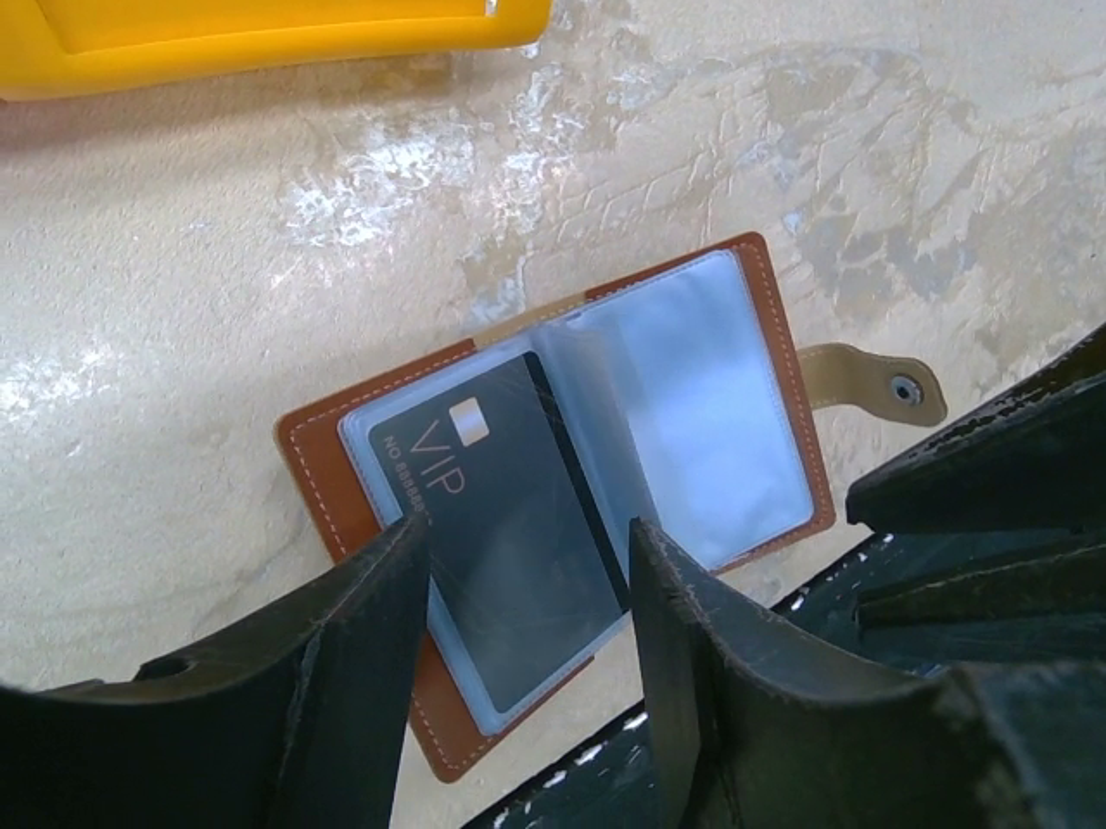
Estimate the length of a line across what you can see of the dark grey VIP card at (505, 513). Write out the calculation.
Physical size ≈ 8.2 cm
Opposite edges: (449, 391), (571, 657)
Apparent size = √((571 − 449)² + (657 − 391)²) = 293 px
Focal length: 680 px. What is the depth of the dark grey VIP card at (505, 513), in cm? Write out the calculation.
Distance from the camera = focal length × physical size ÷ apparent size = 680 × 8.2 ÷ 293 = 19.0 cm
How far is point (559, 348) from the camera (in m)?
0.190
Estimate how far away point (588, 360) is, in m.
0.190
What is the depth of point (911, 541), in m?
0.263
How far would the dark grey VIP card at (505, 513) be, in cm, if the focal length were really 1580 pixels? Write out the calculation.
Distance from the camera = focal length × physical size ÷ apparent size = 1580 × 8.2 ÷ 293 = 44.2 cm
